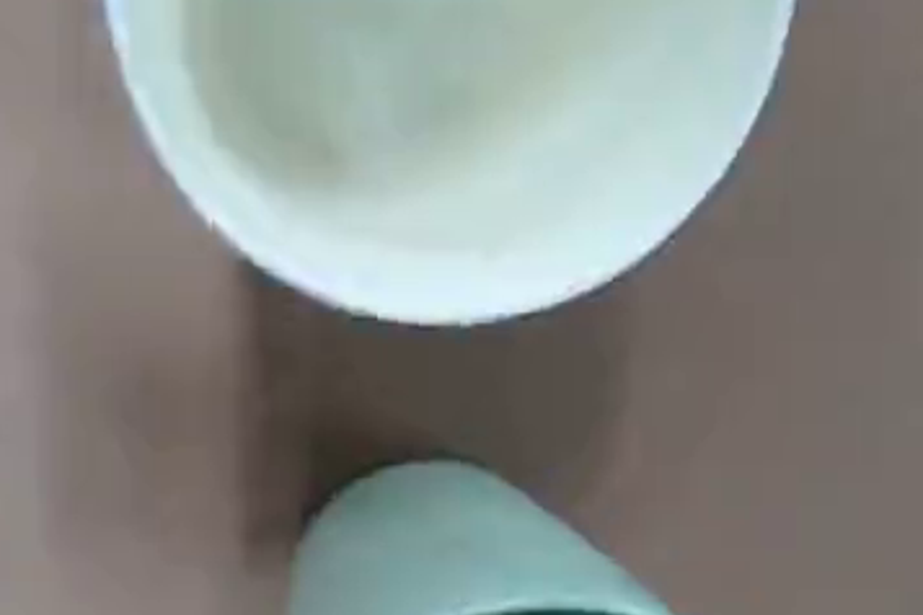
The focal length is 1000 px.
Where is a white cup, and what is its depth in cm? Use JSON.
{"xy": [448, 27], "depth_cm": 18.3}
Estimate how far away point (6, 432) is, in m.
0.199
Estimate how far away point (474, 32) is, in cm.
18.1
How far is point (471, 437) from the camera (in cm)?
21.4
